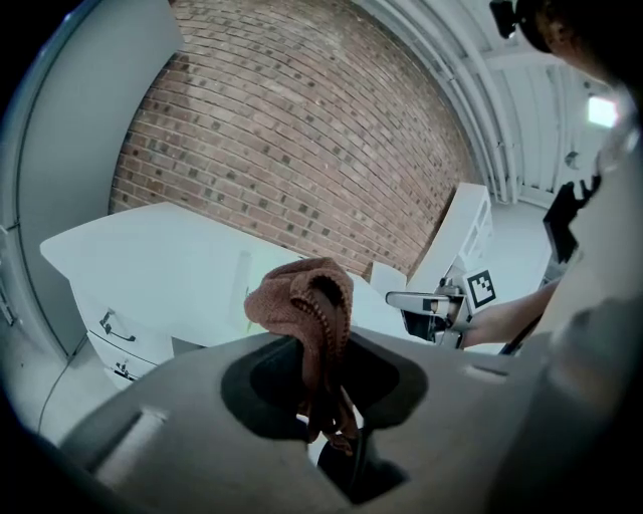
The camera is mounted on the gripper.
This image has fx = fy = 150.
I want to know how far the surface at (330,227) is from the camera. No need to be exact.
It's 86 centimetres away.
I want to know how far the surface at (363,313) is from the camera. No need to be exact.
It's 54 centimetres away.
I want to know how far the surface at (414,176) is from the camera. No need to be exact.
It's 93 centimetres away.
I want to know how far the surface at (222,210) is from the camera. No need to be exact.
It's 63 centimetres away.
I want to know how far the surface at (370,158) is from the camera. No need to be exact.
It's 77 centimetres away.
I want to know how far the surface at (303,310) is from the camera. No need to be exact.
It's 9 centimetres away.
